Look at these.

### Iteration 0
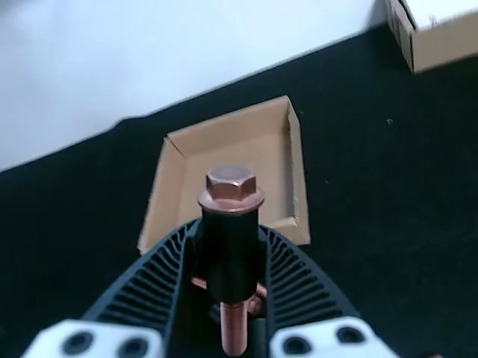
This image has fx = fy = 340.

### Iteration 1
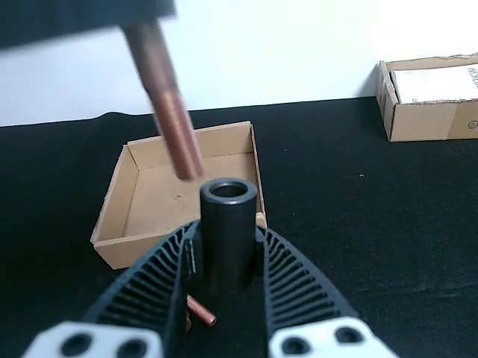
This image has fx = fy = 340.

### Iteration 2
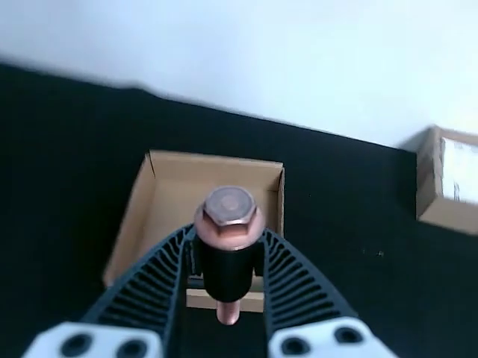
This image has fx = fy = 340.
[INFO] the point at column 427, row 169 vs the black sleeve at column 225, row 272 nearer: the black sleeve at column 225, row 272
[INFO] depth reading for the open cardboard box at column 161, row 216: 37 cm
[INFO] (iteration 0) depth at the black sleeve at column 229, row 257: 12 cm
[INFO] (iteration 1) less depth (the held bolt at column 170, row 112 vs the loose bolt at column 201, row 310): the held bolt
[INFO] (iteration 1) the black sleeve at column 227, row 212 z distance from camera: 11 cm
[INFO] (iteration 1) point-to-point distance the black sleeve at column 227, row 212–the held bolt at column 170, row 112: 4 cm
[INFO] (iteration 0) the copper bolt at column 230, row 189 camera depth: 11 cm
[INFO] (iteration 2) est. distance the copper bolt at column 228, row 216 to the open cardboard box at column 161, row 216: 28 cm
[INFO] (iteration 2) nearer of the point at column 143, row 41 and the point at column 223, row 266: the point at column 223, row 266
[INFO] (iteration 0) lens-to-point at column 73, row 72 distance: 47 cm
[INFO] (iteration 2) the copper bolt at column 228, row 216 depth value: 11 cm
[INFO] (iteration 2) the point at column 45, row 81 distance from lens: 51 cm
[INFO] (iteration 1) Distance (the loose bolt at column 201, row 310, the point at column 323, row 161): 21 cm
